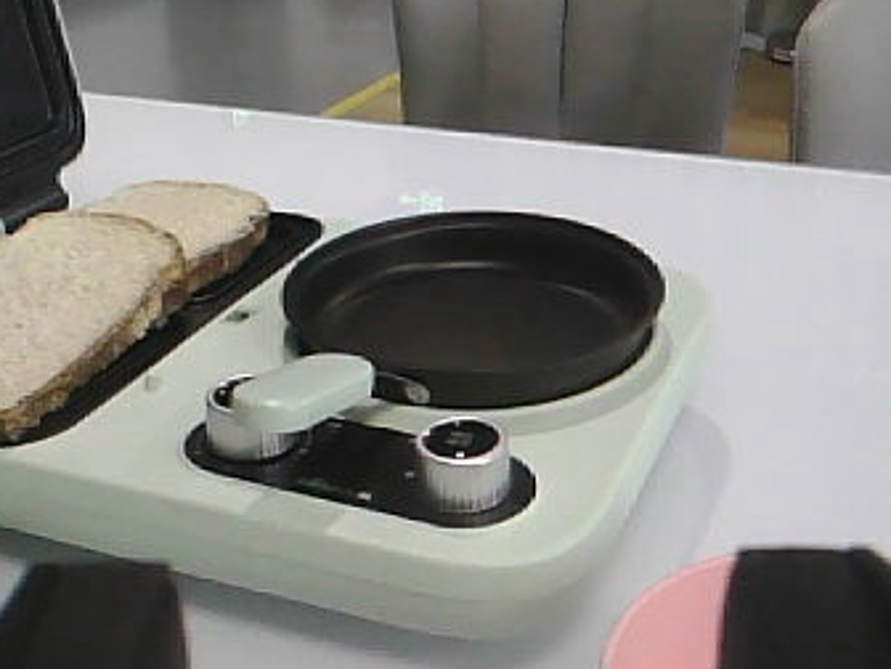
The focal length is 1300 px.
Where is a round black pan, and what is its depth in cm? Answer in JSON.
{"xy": [491, 309], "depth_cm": 58.6}
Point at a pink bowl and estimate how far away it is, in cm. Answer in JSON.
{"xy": [661, 654], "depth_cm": 38.9}
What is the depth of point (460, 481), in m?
0.43
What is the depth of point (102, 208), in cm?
66.7
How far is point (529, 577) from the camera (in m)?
0.41
